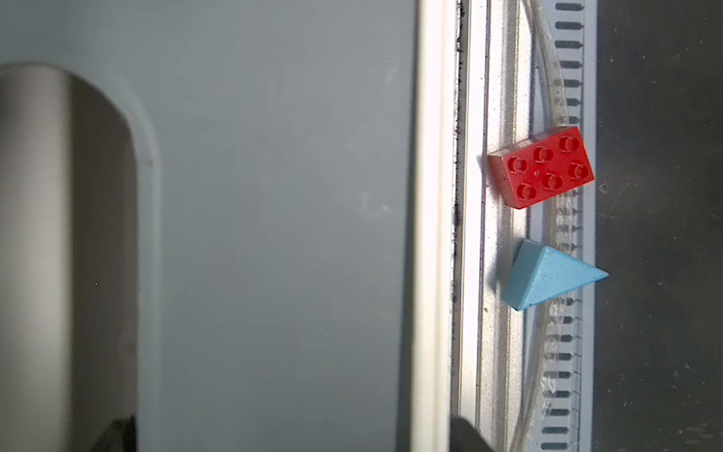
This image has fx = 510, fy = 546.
Question: Let me know whether the spot at pixel [357, 450] is farther from the camera than 20cm. Return a boolean.
Answer: false

Question: For this image, determine the depth of the spot at pixel [517, 393].
Answer: 35.9cm

Question: Distance between the spot at pixel [587, 288] and the spot at pixel [517, 393] please
Answer: 7.7cm

Question: Can you tell how far the spot at pixel [516, 102] is from the camera?
Answer: 33.3cm

